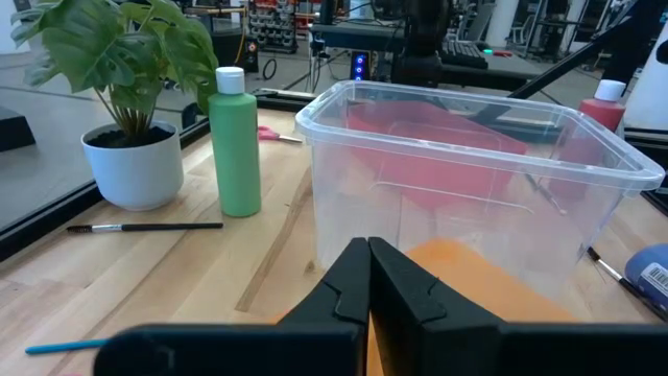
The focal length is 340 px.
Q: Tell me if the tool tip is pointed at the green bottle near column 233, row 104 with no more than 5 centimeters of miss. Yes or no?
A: No
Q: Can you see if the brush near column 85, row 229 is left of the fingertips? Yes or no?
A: Yes
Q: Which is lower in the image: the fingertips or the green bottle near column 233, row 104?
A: The fingertips.
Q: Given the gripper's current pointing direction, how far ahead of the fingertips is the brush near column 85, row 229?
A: Approximately 23 centimeters.
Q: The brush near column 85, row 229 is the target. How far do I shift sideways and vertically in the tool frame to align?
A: Left by 28 centimeters / down by 11 centimeters.
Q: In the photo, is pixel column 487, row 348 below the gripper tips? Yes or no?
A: Yes.
